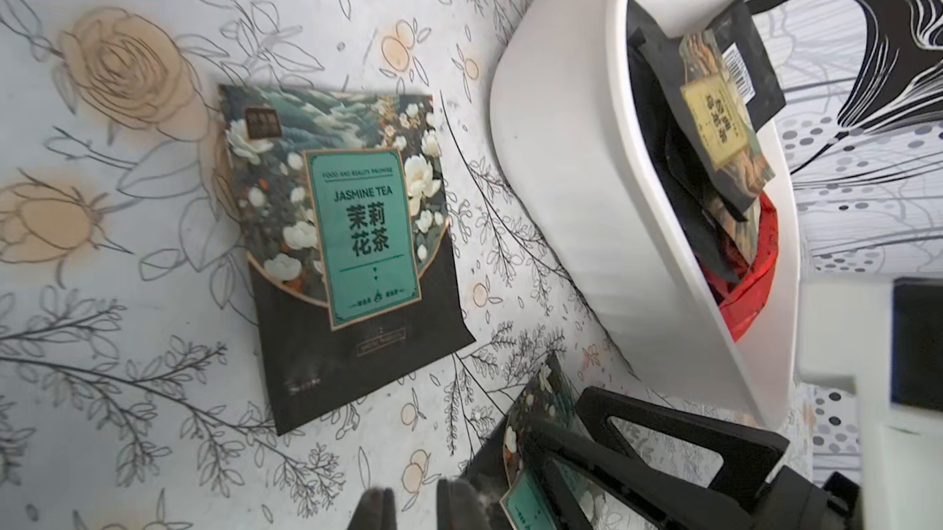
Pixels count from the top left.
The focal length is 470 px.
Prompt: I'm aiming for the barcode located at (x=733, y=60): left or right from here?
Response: right

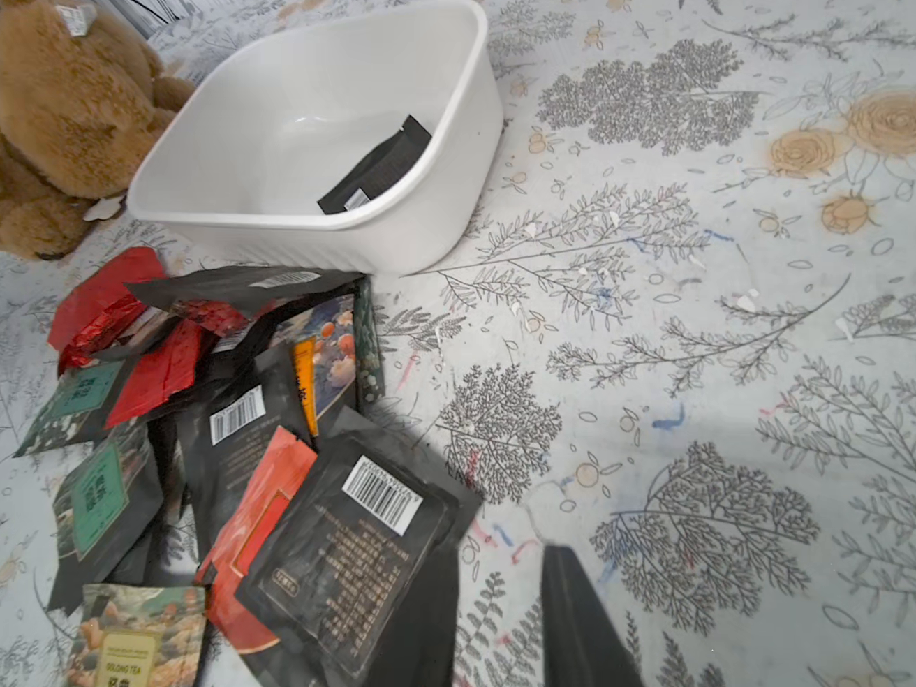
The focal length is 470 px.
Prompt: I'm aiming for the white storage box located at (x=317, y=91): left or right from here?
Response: left

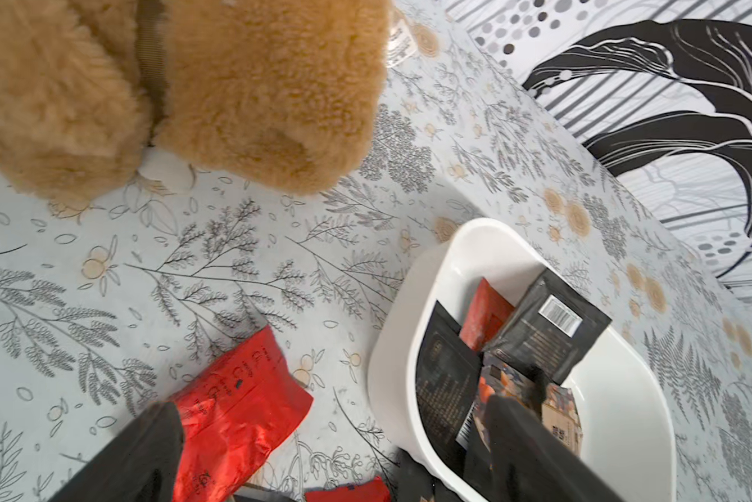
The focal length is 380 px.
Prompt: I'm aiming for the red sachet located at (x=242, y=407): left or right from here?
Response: left

